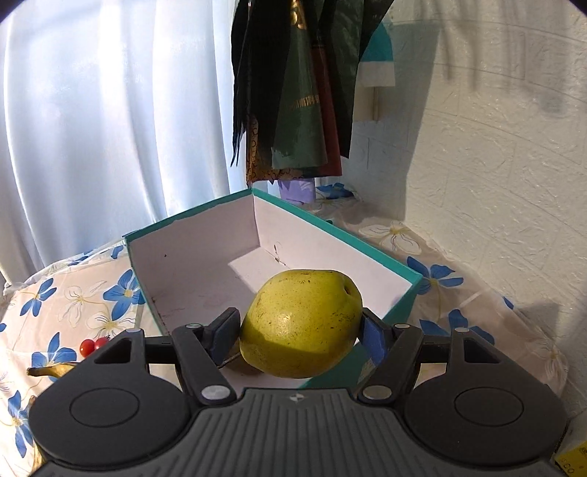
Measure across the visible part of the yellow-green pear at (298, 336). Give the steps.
Actual span: about 5.0 cm
Endpoints: (290, 378), (312, 269)
Span in the image = sqrt((312 - 290)^2 + (378 - 269)^2) = 111 px
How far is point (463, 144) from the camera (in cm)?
33.0
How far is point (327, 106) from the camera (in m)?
0.310
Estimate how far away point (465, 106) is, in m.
0.300
